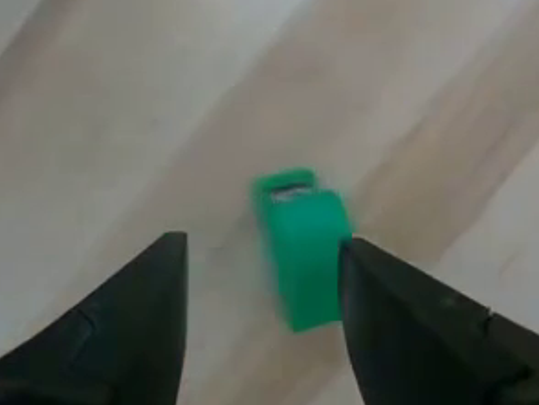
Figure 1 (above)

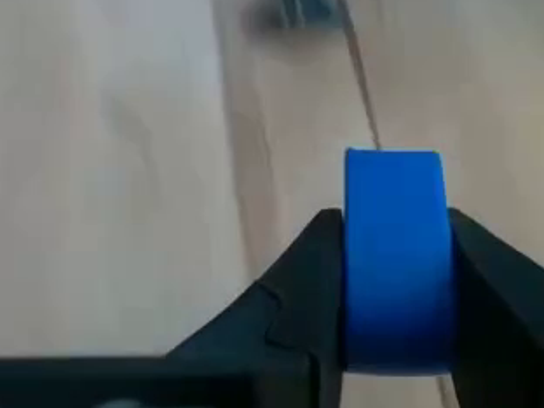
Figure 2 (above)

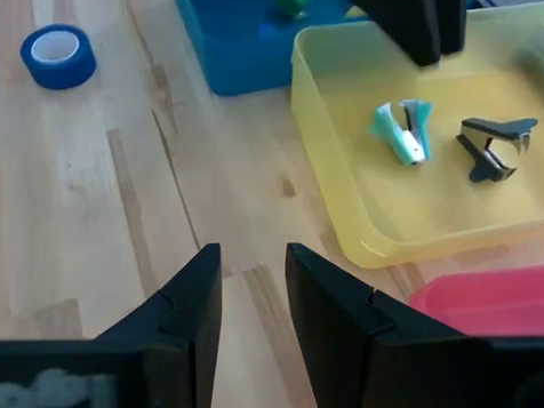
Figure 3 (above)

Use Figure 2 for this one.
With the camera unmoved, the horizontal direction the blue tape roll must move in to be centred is left.
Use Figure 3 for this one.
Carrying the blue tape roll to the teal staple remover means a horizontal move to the right in the frame.
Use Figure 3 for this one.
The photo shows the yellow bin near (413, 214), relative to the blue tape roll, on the right.
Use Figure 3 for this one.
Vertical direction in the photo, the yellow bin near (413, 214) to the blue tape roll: up.
